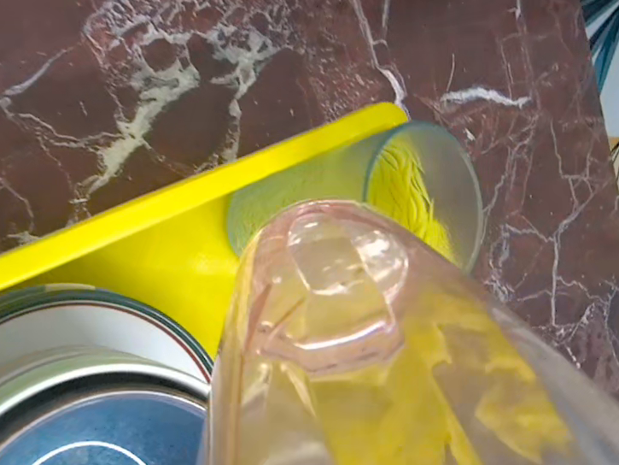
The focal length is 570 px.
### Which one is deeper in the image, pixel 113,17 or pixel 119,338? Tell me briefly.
Of the pair pixel 119,338 and pixel 113,17, the one farther out is pixel 113,17.

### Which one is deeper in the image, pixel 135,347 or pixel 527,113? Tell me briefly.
Of the pair pixel 527,113 and pixel 135,347, the one farther out is pixel 527,113.

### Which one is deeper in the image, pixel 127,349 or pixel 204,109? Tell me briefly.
Of the pair pixel 204,109 and pixel 127,349, the one farther out is pixel 204,109.

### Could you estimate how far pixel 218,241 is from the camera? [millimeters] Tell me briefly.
The distance between the lens and pixel 218,241 is 387 mm.

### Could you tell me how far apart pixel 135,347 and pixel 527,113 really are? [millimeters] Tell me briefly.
The distance of pixel 135,347 from pixel 527,113 is about 468 mm.

